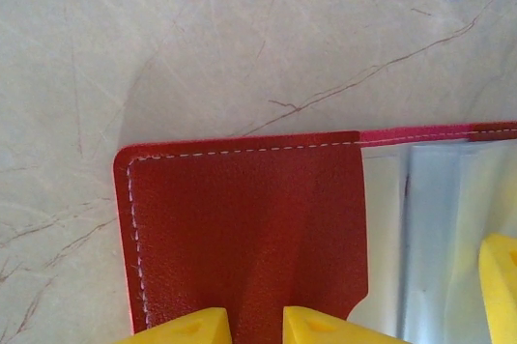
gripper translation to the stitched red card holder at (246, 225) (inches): left by 0.1; up by 0.9; forward by 0.4
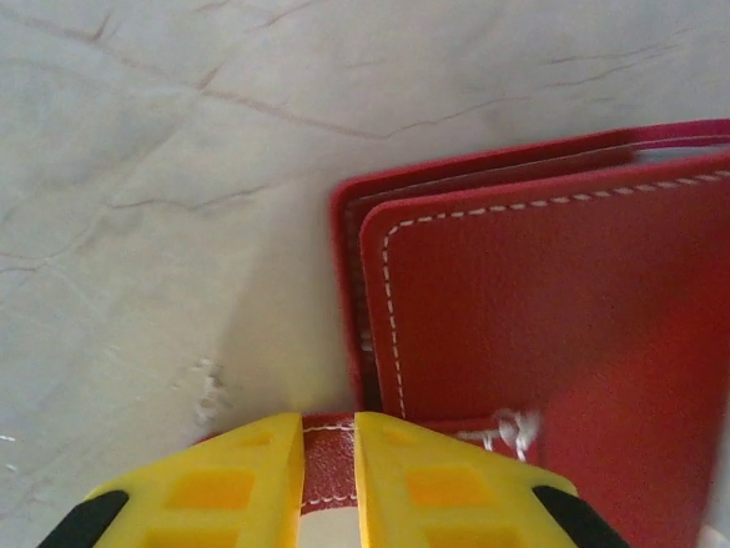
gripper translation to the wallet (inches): right by 1.3; up by 1.3; forward by 0.0
